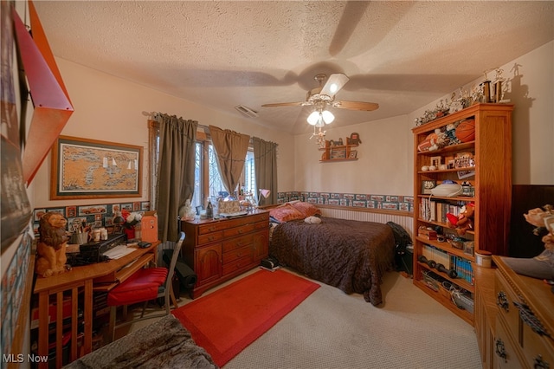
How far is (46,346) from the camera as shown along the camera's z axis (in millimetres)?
1160

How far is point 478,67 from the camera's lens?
1.92 metres

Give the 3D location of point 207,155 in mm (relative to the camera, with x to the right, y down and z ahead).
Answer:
(-1082, -450, 2998)

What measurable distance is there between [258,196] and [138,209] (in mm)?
1957

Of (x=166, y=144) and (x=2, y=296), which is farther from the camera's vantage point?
(x=166, y=144)

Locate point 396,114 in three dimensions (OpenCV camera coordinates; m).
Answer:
(2.06, -1.20, 3.32)

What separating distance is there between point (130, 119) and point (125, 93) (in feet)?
0.89

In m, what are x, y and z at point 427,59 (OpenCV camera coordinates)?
(1.40, -1.17, 1.80)

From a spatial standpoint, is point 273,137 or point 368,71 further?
point 273,137

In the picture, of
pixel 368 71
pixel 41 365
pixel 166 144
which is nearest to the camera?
pixel 41 365

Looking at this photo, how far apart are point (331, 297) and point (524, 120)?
257 centimetres

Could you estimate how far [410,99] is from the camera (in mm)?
2689

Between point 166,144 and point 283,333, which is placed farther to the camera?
point 166,144

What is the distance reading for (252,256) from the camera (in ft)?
9.57

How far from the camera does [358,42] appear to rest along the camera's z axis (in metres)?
1.55

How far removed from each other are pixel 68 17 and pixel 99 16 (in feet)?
0.73

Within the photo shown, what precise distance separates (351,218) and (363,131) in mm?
1746

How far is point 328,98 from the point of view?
1881 millimetres

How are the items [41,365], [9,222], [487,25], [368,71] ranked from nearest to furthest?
[9,222]
[41,365]
[487,25]
[368,71]

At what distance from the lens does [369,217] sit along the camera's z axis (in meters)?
3.70

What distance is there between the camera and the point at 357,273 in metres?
2.32

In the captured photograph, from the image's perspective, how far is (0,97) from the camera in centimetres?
50

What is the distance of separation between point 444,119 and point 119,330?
389 cm
